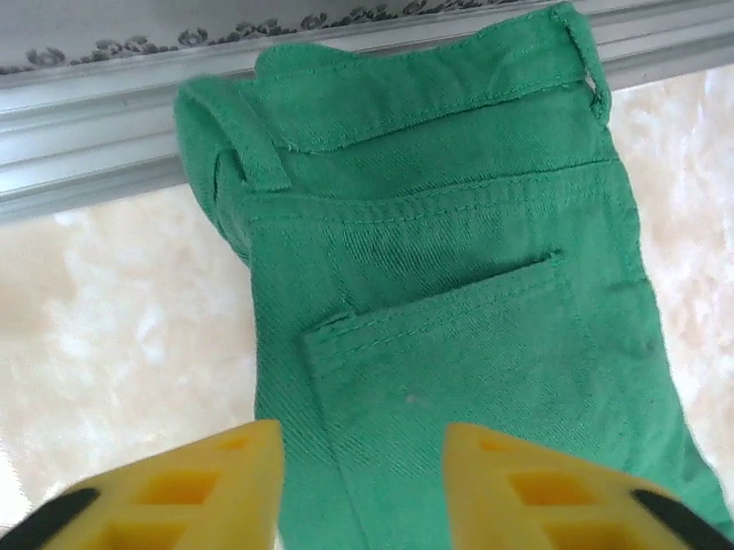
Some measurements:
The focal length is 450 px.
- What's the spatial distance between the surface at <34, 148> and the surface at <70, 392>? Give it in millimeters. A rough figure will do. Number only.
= 86
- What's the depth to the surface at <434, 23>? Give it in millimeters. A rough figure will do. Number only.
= 255
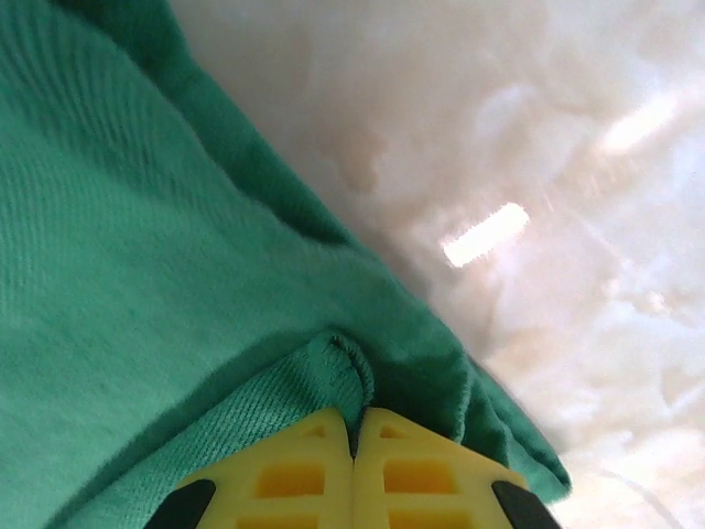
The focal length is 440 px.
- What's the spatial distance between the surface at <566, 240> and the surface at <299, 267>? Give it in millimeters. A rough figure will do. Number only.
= 59
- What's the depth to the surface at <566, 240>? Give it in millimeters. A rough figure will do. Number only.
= 95
